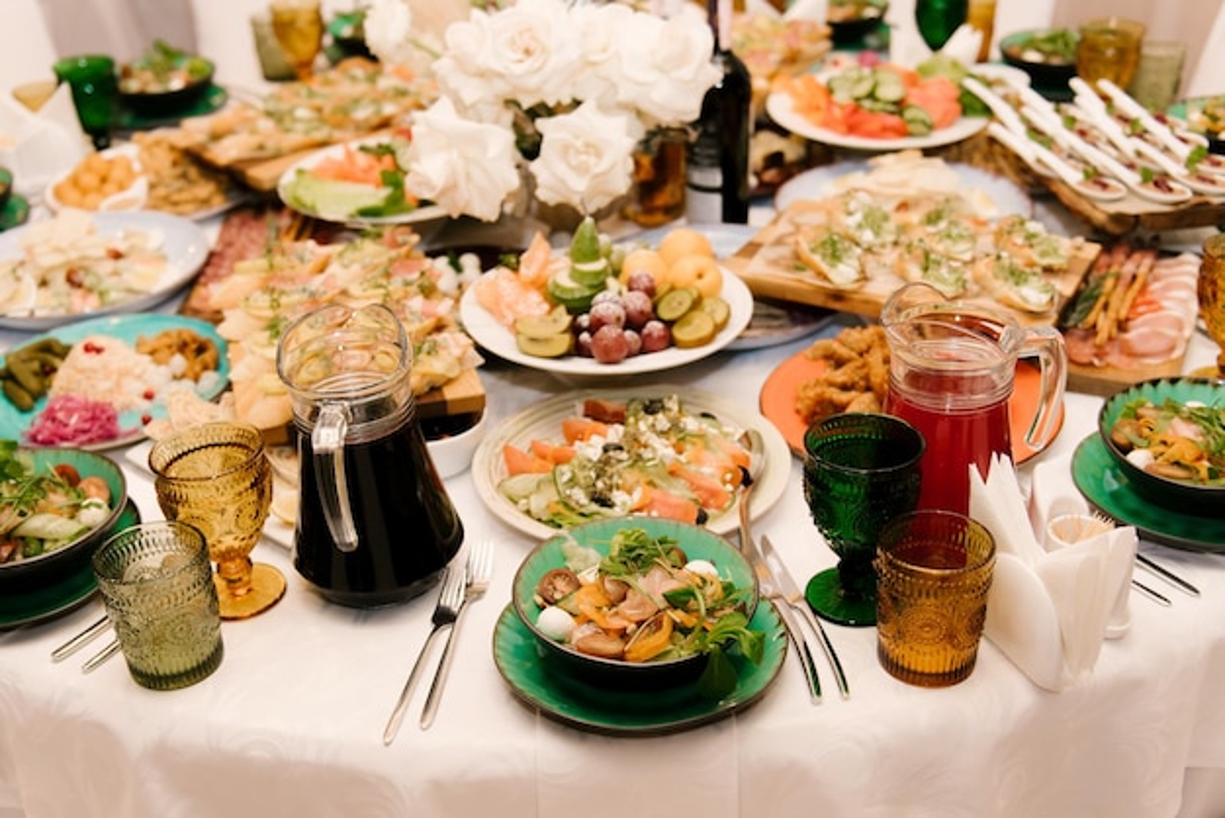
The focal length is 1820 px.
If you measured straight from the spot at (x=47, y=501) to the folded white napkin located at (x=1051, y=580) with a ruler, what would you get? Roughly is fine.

~0.8 meters

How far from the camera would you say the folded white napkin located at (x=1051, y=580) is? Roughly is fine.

~1.3 meters

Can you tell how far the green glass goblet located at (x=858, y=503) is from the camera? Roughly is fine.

~1.3 meters

